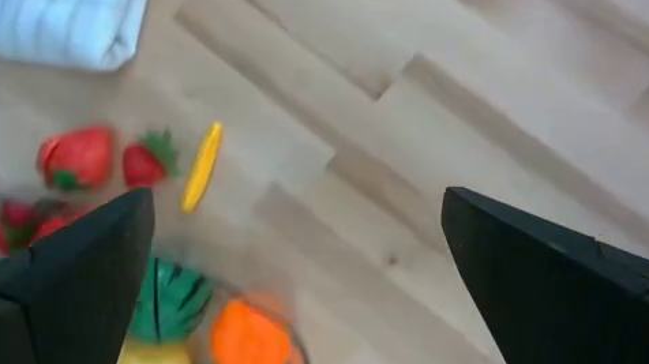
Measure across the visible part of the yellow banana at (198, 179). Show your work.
Actual size: about 6.6 cm
Edge pixels: (187, 211), (219, 122)
Apparent size = sqrt((219 - 187)^2 + (211 - 122)^2) = 95 px
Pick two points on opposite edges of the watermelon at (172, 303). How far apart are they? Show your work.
Actual size: about 4.5 cm
Edge pixels: (161, 343), (183, 267)
Apparent size = sqrt((183 - 161)^2 + (343 - 267)^2) = 79 px
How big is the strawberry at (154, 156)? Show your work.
Actual size: about 3.7 cm
Edge pixels: (123, 169), (175, 148)
Apparent size = sqrt((175 - 123)^2 + (169 - 148)^2) = 56 px
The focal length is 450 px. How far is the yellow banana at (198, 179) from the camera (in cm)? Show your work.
Distance = focal length * actual size / apparent size = 450 * 6.6 / 95 = 31.3 cm
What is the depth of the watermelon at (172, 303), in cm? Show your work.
Distance = focal length * actual size / apparent size = 450 * 4.5 / 79 = 25.6 cm
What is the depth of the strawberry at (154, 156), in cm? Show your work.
Distance = focal length * actual size / apparent size = 450 * 3.7 / 56 = 29.7 cm
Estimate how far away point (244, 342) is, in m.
0.264
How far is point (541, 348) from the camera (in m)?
0.076
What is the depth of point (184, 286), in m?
0.260
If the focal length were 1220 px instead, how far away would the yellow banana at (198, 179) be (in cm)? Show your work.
Distance = focal length * actual size / apparent size = 1220 * 6.6 / 95 = 84.8 cm
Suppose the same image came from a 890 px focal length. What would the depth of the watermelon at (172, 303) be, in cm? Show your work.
Distance = focal length * actual size / apparent size = 890 * 4.5 / 79 = 50.7 cm
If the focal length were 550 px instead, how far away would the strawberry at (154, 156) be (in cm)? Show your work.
Distance = focal length * actual size / apparent size = 550 * 3.7 / 56 = 36.3 cm
